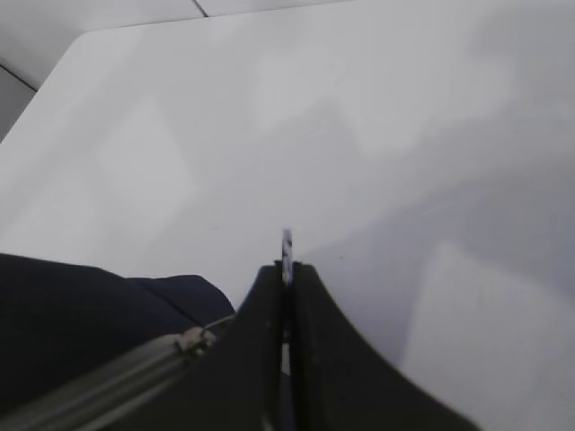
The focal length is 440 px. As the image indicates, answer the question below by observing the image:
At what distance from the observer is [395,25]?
358 millimetres

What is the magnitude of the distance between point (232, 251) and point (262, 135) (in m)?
0.105

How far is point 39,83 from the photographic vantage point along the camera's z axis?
97.4 cm

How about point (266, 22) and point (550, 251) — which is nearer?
point (550, 251)

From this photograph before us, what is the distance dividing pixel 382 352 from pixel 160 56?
42.5 centimetres

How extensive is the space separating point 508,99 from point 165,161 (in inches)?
11.29

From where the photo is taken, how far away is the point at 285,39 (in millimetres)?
419

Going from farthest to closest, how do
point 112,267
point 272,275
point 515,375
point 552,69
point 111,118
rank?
1. point 111,118
2. point 112,267
3. point 552,69
4. point 515,375
5. point 272,275

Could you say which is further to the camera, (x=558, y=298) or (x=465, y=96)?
(x=465, y=96)

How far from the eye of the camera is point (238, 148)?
0.373 metres

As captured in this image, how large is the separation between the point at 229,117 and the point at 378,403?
36.1 centimetres

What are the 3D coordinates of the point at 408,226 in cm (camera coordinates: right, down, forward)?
(7.2, 1.7, 26.7)

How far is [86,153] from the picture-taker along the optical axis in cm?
48.4

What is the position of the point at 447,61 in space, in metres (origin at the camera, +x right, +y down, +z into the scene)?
(0.113, -0.098, 0.316)

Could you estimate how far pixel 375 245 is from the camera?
27.1 centimetres

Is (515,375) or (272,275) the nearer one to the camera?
(272,275)

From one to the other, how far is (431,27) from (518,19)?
0.197 feet

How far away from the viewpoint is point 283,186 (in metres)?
0.329

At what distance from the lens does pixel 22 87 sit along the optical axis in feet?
3.318

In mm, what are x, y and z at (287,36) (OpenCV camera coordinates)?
(-2, -154, 419)

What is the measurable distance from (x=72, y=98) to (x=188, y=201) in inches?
12.19

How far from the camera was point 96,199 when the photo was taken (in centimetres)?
43.2

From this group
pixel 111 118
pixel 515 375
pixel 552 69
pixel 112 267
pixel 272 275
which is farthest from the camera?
pixel 111 118
